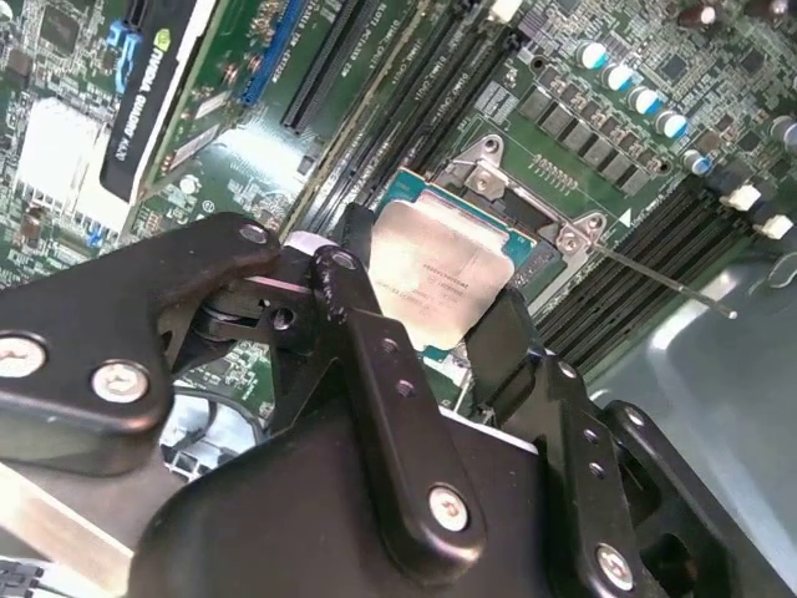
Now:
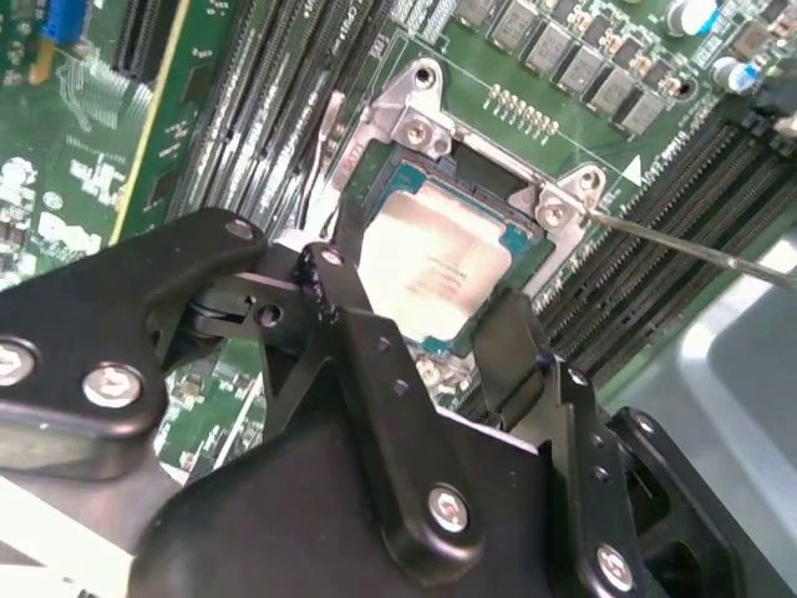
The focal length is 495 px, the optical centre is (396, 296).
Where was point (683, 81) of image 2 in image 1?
[663, 162]
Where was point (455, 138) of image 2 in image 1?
[507, 188]
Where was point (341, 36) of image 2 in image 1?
[438, 114]
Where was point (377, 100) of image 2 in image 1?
[457, 157]
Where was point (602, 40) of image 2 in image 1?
[612, 132]
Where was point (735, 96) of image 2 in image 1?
[695, 176]
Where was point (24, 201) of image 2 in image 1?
[187, 205]
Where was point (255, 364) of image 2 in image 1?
hidden
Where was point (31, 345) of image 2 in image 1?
on the gripper
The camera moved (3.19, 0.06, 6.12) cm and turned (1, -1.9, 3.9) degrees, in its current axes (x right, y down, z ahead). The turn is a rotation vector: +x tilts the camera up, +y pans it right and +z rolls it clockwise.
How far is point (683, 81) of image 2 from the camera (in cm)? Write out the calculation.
Match in image 1: (663, 162)
Lens distortion: small
With the camera's turn undone = (663, 162) rotated by (-1, 1.9, -3.9) degrees = (674, 150)
Parallax in y = 150 - 81 = 69 px
Pixels from centre = 150 - 296 = -146 px
Depth = (focal length * move down - pixels from centre * move ahead) / parallax = (495 * 0.06 - (-146) * 6.12) / 69 = (29.7 - (-893.52)) / 69 = 923.22 / 69 = 13.4 cm
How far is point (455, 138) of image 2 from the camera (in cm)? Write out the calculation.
Match in image 1: (507, 188)
Lens distortion: small
With the camera's turn undone = (507, 188) rotated by (-1, 1.9, -3.9) degrees = (517, 188)
Parallax in x = 517 - 455 = 62 px
Pixels from centre = 517 - 396 = 121 px
Depth = (focal length * move right - pixels from centre * move ahead) / parallax = (495 * 3.19 - 121 * 6.12) / 62 = (1579.05 - 740.52) / 62 = 838.53 / 62 = 13.5 cm
